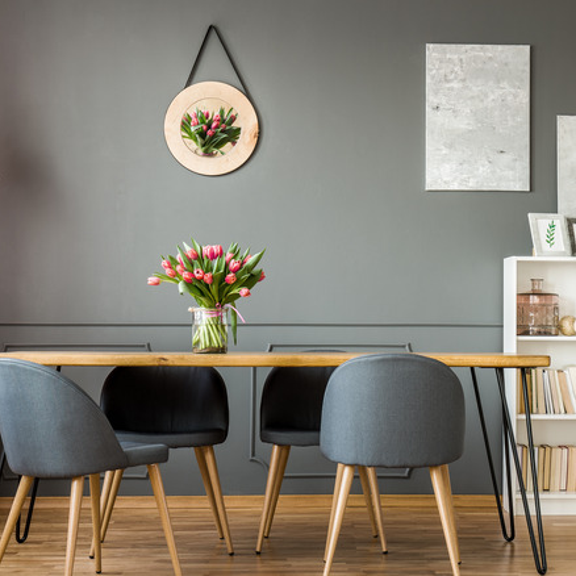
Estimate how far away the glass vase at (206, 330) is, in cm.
333.2
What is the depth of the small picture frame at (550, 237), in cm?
437.1
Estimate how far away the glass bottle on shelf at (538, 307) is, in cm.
435.9
